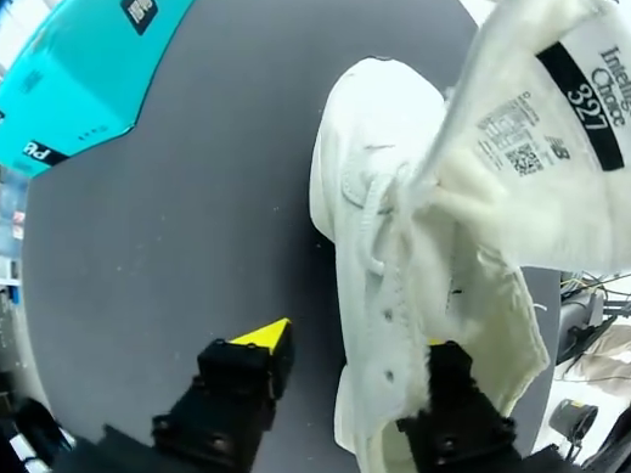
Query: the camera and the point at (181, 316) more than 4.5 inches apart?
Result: Yep.
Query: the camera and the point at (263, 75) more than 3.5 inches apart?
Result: Yep.
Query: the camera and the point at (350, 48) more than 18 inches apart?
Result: Nope.
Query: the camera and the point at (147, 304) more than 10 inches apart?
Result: Nope.
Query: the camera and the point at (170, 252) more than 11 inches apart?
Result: Nope.
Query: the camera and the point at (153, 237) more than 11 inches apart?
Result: Nope.
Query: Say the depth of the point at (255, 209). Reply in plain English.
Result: The z-distance from the camera to the point at (255, 209) is 7 inches.
